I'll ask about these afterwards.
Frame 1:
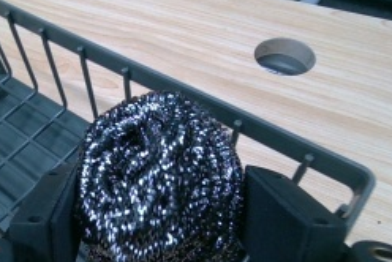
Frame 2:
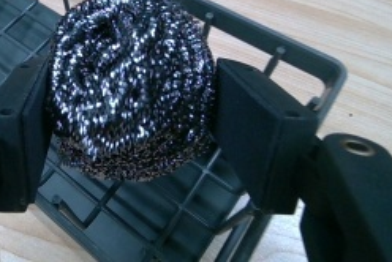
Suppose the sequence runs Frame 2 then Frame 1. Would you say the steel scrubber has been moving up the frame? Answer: no
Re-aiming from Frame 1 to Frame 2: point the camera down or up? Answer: down
